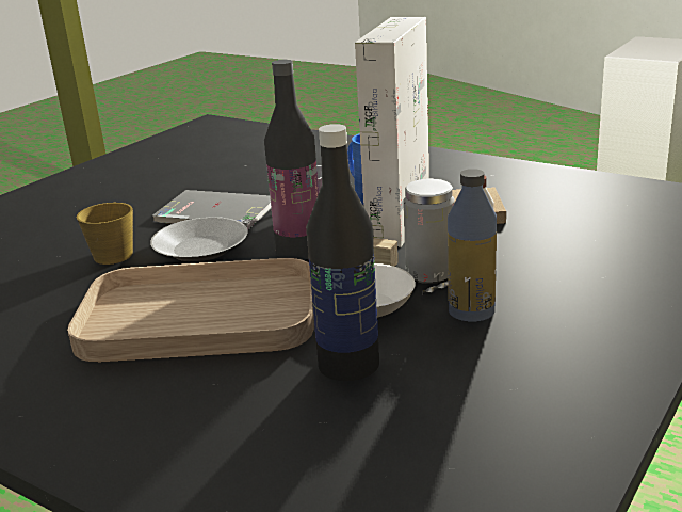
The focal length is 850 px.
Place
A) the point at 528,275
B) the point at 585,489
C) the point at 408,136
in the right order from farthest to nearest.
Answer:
the point at 408,136 → the point at 528,275 → the point at 585,489

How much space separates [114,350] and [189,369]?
10.3 centimetres

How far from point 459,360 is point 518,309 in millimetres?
149

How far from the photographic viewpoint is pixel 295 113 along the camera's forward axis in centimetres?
124.5

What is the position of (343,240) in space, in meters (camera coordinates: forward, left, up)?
(0.933, -0.003, 0.017)

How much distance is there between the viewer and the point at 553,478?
0.834 meters

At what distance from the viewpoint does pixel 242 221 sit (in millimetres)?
1445

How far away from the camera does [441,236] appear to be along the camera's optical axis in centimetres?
118.7

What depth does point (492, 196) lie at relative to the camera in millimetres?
1450

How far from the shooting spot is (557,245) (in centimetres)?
131.0

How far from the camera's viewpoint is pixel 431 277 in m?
1.212

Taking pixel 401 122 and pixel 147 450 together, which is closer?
pixel 147 450

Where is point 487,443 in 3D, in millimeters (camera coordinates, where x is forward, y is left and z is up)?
(890, -155, -197)

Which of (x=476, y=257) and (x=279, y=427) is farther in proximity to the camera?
(x=476, y=257)

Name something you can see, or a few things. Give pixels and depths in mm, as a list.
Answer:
- cup (108, 235): 1322 mm
- box (392, 118): 1253 mm
- bottle (342, 268): 947 mm

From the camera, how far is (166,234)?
4.602 feet

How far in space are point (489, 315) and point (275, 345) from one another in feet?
0.941

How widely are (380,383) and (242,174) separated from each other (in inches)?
31.49
